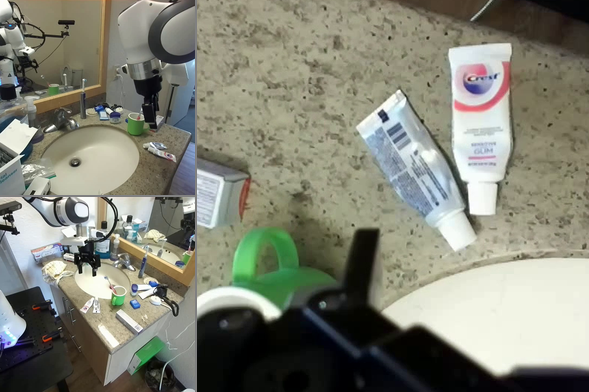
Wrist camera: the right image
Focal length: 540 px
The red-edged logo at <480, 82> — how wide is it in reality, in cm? 3.1
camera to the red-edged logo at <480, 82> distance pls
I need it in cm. 32.1
